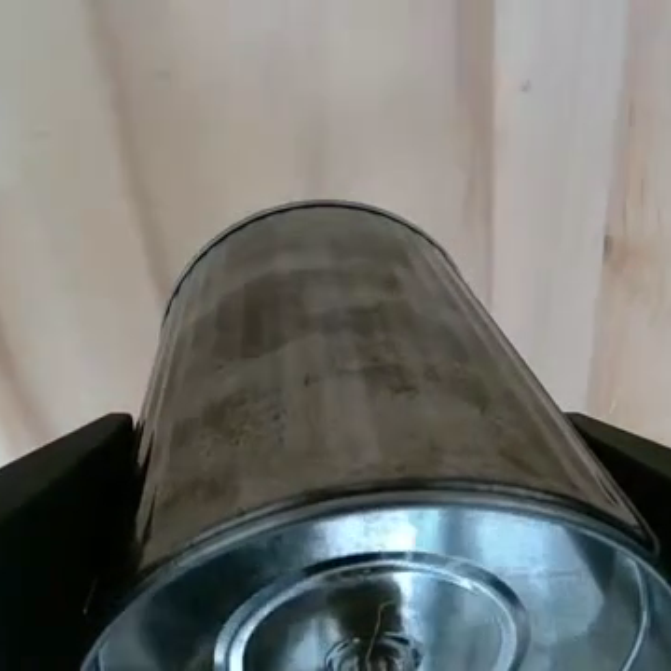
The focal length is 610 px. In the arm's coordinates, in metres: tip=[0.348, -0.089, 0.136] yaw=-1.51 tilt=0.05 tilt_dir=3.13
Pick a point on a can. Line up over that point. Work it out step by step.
Can: pixel (343, 410)
Where the gripper would land: (349, 446)
Gap right in the image ≈ -0.004 m
Gap up in the image ≈ 0.024 m
Image right, in the arm's axes = (cos(yaw), sin(yaw)) = (cos(-1.51), sin(-1.51)) = (0.061, -0.998)
Image up, in the arm's axes = (-sin(yaw), cos(yaw)) = (0.998, 0.061)
Move = gap right × image right + gap up × image up = -0.004 × (0.061, -0.998) + 0.024 × (0.998, 0.061) = (0.024, 0.005) m
Goal = tip + move = (0.348, -0.089) + (0.024, 0.005) = (0.372, -0.084) m
Distance to move = √(0.024² + 0.005²) = 0.025 m
Lined up before moving (within 0.02 m)? 0.025 ≥ 0.02, so no
